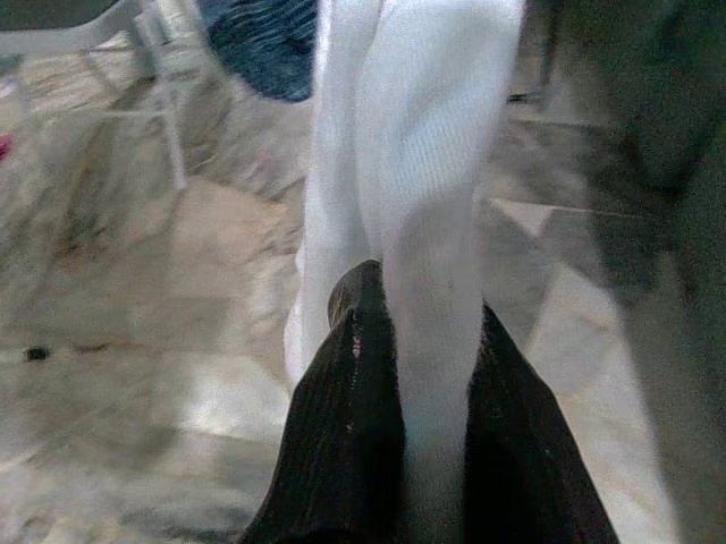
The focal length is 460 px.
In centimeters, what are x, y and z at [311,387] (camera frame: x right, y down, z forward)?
(-0.7, 1.6, 6.1)

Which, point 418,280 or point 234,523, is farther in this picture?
point 234,523

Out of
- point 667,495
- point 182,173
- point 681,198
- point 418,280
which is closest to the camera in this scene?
point 418,280

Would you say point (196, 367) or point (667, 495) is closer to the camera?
point (667, 495)

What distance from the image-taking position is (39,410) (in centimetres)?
84.2

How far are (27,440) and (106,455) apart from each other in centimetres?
15.5

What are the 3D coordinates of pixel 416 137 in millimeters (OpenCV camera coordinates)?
(7, -18, 61)

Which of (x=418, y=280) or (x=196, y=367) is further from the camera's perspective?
(x=196, y=367)

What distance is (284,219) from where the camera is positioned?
3.353 feet

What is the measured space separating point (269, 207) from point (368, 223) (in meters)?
1.002

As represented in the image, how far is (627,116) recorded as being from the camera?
0.968 meters

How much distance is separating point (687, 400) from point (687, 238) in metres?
0.276

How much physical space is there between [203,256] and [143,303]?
0.151 m

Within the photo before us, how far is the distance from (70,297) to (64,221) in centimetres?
23.7

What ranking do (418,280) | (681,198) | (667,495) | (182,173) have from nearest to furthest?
1. (418,280)
2. (667,495)
3. (681,198)
4. (182,173)

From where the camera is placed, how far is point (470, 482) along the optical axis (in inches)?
2.23

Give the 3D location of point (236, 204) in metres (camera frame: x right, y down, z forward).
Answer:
(-0.291, -0.152, 1.063)

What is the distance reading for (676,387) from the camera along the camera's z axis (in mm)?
753

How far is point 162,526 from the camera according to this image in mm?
728

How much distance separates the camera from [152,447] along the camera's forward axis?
0.795 meters

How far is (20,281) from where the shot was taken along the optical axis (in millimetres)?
986

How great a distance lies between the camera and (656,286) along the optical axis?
0.835 metres
